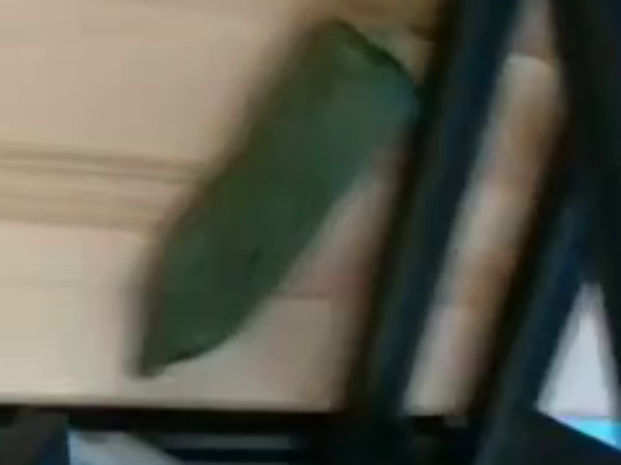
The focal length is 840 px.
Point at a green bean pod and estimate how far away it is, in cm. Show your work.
Location: (268, 198)
Edge pixels: (137, 372), (394, 29)
Apparent size = √((394 − 137)² + (372 − 29)²) = 429 px
True size ≈ 13.2 cm
Depth = focal length × true size / apparent size = 840 × 13.2 / 429 = 25.8 cm
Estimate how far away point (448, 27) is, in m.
0.237
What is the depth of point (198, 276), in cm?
25.9
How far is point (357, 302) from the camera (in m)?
0.278
